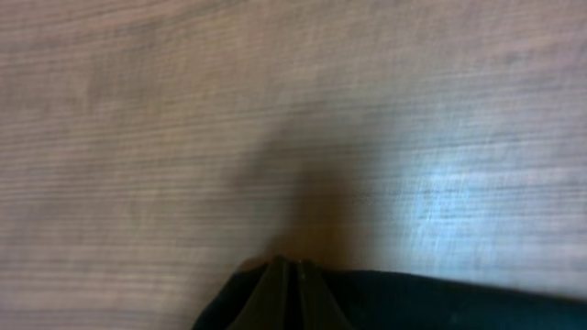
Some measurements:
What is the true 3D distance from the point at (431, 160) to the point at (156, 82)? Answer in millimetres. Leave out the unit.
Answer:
112
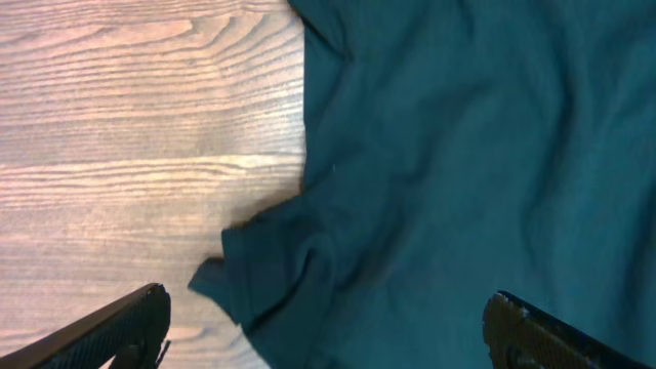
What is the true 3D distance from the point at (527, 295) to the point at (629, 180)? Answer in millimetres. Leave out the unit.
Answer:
130
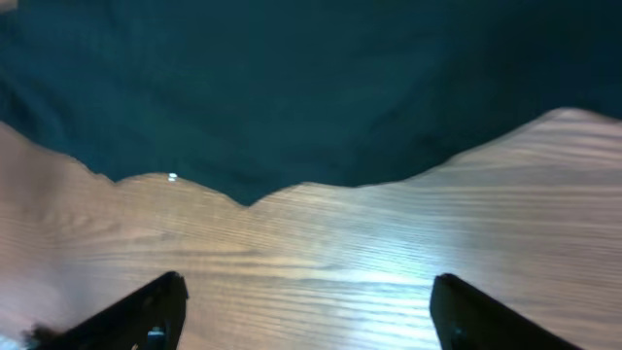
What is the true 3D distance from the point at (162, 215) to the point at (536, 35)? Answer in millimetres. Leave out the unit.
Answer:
330
